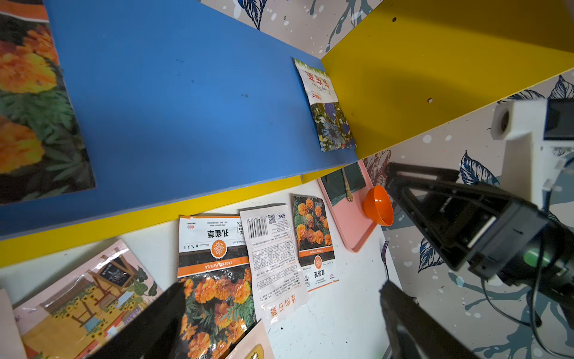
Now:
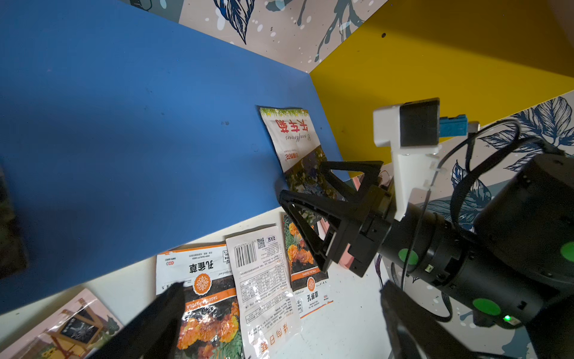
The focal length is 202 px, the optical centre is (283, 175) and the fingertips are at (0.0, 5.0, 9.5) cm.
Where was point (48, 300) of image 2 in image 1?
[90, 246]
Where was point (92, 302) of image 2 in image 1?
[125, 251]
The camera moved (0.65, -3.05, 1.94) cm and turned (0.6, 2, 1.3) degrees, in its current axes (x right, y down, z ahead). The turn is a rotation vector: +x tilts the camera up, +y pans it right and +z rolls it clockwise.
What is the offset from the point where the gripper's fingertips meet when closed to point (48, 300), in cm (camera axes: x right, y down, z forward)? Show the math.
In image 1: (90, 246)
Lens distortion: small
Without the rotation = (90, 246) rotated by (-0.6, -2, -1.3) degrees = (77, 256)
Shift in y = 256 - 300 = -44 px
Pixels from centre = 256 - 175 = 81 px
Depth = (focal length * move down - pixels from centre * move ahead) / shift = (202 * (-3.05) - 81 * 1.94) / (-44) = (-616.1 - 157.14) / (-44) = -773.24 / (-44) = 17.6 cm
Right of the camera ≈ -20.5 cm
Down from the camera ≈ 10.3 cm
From the fingertips = (right, down, depth) - fingertips = (-20.5, 10.3, 17.6) - (0.0, 5.0, 9.5) = (-20.5, 5.3, 8.1) cm
Between the fingers? no
